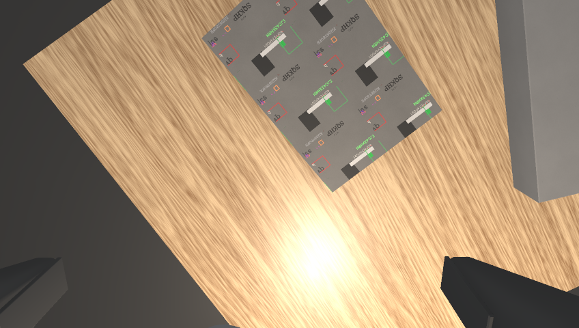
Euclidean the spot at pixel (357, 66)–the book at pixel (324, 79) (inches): 1.3
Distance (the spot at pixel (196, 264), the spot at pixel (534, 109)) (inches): 15.3
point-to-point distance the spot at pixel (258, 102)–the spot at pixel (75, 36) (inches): 7.6
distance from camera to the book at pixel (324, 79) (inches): 14.2
